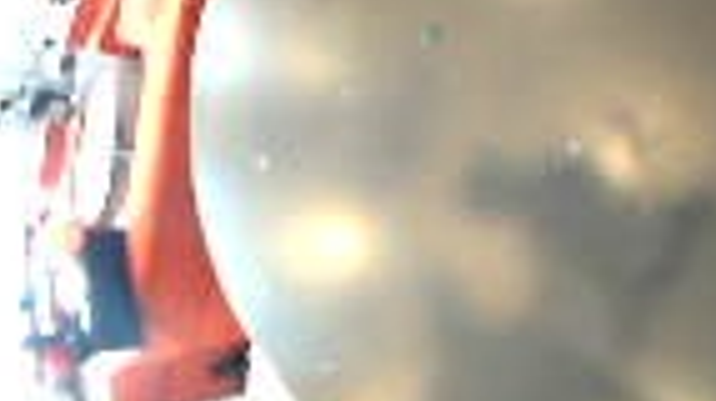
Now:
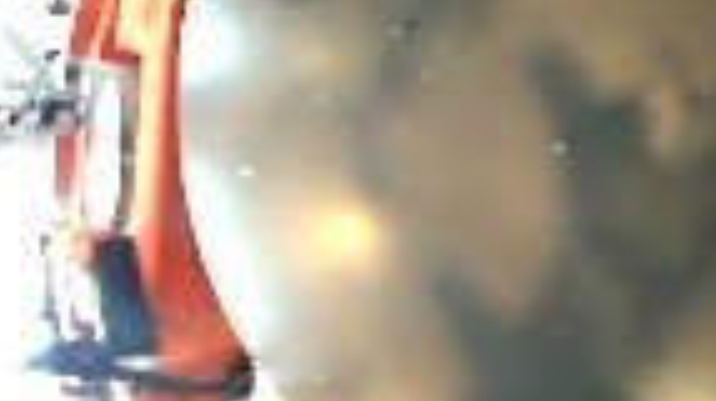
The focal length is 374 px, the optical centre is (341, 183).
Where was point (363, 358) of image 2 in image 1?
[373, 346]
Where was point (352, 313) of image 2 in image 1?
[365, 302]
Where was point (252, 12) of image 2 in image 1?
[277, 12]
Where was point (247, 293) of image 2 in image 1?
[253, 285]
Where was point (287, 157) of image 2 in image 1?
[306, 151]
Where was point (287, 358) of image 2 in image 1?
[293, 349]
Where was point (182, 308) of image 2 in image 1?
[171, 303]
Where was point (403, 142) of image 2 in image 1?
[425, 140]
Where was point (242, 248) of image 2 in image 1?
[252, 238]
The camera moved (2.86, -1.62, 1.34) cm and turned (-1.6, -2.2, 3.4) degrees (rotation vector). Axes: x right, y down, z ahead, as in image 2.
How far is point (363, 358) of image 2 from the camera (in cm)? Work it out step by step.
In image 1: (373, 346)
Lens distortion: too large to triangulate
Estimated depth ≈ 29.0 cm
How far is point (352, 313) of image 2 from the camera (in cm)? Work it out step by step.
In image 1: (365, 302)
Lens distortion: small
Without the rotation = (365, 302) rotated by (1.6, 2.2, -3.4) degrees = (386, 289)
Disparity in x = 386 - 352 = 34 px
Pixels from centre = 386 - 341 = 45 px
Depth = (focal length × move right - pixels from centre × move ahead) / disparity = (374 × 2.86 - 45 × 1.34) / 34 = (1069.64 - 60.3) / 34 = 1009.34 / 34 = 29.7 cm
